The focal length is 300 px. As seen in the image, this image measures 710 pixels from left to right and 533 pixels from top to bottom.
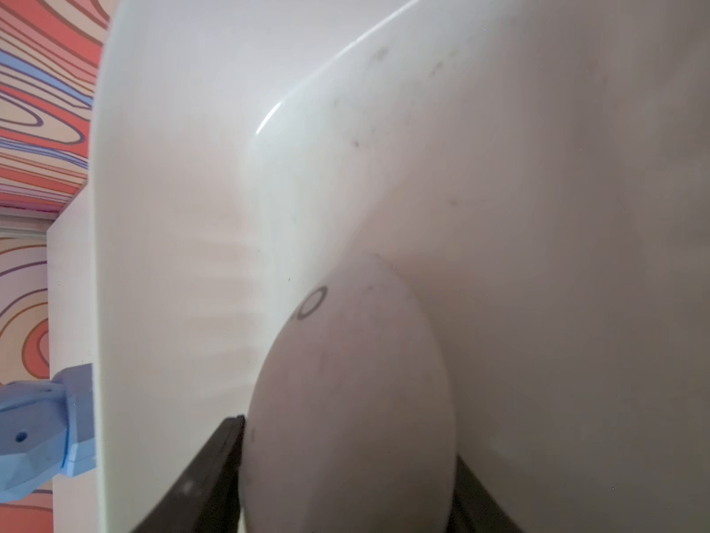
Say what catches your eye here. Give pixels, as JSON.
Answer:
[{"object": "white mouse", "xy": [350, 369]}]

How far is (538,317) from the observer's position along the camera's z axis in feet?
0.279

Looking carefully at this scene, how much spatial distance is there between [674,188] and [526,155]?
0.102ft

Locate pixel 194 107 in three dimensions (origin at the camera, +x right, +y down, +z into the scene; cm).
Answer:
(-6.7, -6.1, 11.9)

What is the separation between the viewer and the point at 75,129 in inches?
10.81

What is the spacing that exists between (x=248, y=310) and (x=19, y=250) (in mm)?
592

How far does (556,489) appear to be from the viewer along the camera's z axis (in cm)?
8.3

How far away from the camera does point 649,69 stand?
76mm

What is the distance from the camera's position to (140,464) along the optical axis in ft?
0.320

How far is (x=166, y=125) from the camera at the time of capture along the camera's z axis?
11.4 centimetres

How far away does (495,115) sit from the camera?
0.298ft

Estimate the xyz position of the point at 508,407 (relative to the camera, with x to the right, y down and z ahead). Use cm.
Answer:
(4.3, 3.7, 8.8)

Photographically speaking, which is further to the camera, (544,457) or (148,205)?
(148,205)

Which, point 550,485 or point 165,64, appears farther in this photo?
point 165,64

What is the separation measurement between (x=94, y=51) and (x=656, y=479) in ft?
1.160

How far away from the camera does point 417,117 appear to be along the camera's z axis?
10.2 cm

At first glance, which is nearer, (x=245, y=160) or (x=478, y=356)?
(x=478, y=356)

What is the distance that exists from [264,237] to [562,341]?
0.122 metres
